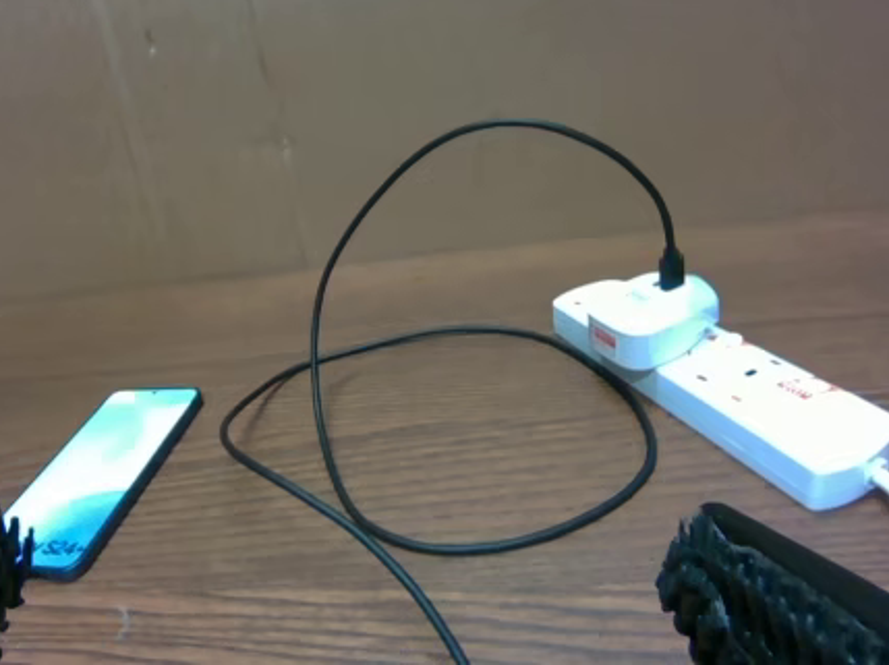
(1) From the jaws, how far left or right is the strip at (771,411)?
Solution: Right 7.8 in
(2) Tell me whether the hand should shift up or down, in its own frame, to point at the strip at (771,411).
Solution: Down
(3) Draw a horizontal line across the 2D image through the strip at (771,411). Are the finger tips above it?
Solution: No
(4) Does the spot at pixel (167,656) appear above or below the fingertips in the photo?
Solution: Below
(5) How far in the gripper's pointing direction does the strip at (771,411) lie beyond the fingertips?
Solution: 7.9 in
